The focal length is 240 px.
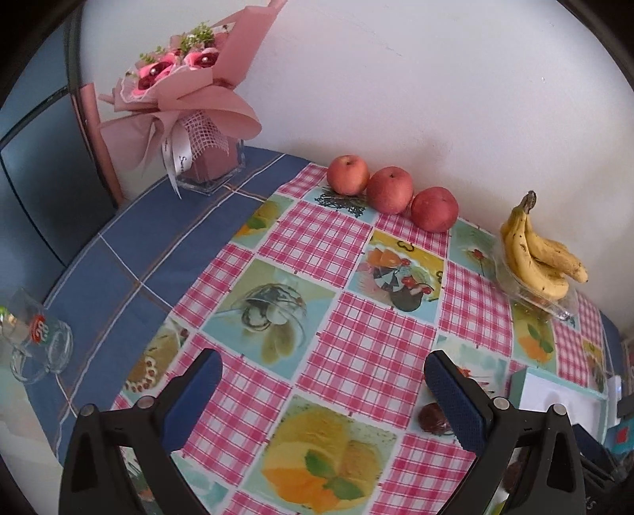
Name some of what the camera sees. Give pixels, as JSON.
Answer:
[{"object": "drinking glass", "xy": [36, 341]}, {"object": "clear vase", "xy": [215, 164]}]

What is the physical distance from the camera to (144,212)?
35.8 centimetres

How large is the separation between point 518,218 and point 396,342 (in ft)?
0.84

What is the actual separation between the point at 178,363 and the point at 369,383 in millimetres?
208

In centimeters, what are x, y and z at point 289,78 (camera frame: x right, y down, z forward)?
(-6.1, -38.8, 35.1)

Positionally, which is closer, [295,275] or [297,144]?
[295,275]

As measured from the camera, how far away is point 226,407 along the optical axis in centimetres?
20.5

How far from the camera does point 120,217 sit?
1.147 ft

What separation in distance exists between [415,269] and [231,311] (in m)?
0.24

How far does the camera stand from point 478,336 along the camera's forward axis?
0.854 ft

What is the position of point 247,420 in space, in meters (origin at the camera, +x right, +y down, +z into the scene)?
(-0.071, 0.138, 0.201)

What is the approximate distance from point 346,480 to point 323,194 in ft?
1.33

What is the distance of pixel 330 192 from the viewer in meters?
0.41

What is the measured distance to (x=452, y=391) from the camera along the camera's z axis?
0.08 meters

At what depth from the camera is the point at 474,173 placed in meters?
0.34

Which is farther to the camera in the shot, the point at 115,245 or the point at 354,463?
the point at 115,245

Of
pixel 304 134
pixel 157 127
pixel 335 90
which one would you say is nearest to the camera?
pixel 157 127

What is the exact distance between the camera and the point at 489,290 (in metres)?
0.31
